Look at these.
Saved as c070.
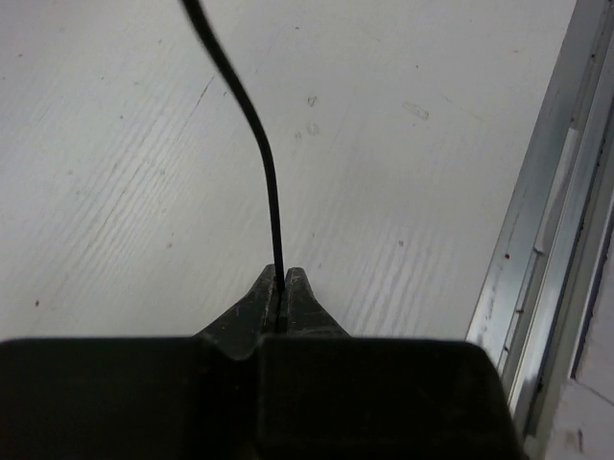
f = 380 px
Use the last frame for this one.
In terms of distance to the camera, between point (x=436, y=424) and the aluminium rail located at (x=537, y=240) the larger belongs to the aluminium rail located at (x=537, y=240).
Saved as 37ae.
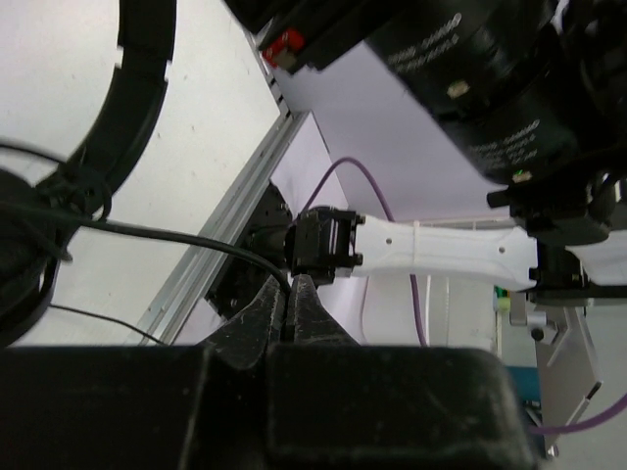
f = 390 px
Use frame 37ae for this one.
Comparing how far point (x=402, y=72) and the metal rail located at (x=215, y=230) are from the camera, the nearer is point (x=402, y=72).
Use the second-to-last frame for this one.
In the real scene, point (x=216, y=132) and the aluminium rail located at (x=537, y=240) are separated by 16 centimeters, point to point.
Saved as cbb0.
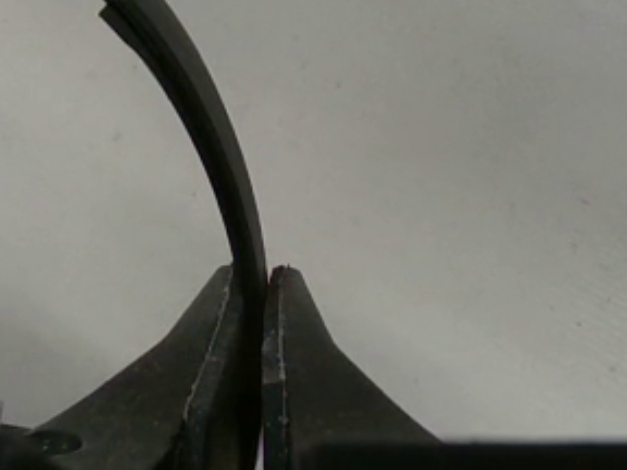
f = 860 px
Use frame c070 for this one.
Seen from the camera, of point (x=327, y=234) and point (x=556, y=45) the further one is point (x=556, y=45).
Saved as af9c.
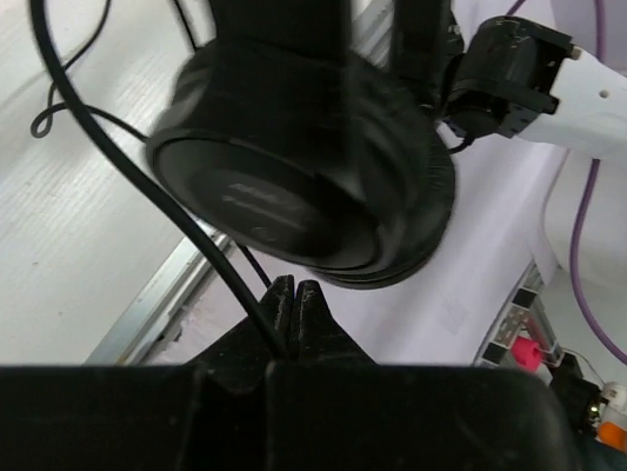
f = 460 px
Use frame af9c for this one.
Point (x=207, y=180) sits 10 centimeters from the camera.
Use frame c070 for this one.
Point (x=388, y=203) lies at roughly 17 centimeters from the camera.
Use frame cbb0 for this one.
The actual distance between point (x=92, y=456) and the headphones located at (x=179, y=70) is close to 7 centimeters.
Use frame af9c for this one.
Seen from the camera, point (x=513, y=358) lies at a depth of 80 centimeters.
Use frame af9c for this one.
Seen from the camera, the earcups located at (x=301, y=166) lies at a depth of 9 centimeters.
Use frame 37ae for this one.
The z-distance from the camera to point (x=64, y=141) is 30 centimeters.
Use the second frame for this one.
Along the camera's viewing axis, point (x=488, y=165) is 18 centimeters out.
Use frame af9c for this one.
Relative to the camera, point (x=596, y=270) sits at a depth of 73 centimeters.
